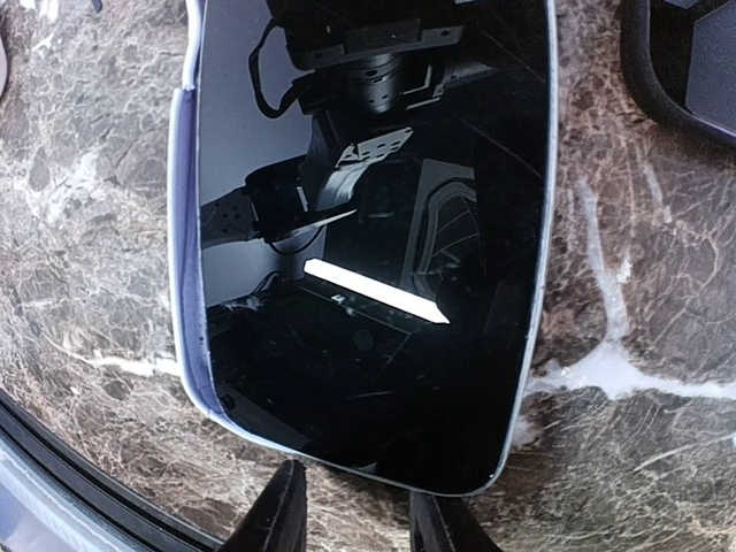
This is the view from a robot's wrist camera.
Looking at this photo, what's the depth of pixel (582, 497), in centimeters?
8.5 centimeters, roughly.
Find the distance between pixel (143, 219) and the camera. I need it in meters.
0.099 meters or so.
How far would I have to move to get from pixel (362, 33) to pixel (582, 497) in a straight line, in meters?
The distance is about 0.123 meters.
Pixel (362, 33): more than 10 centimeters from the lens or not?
no
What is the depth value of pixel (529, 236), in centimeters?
Looks like 6.7 centimeters.
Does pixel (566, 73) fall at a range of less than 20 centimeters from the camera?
yes
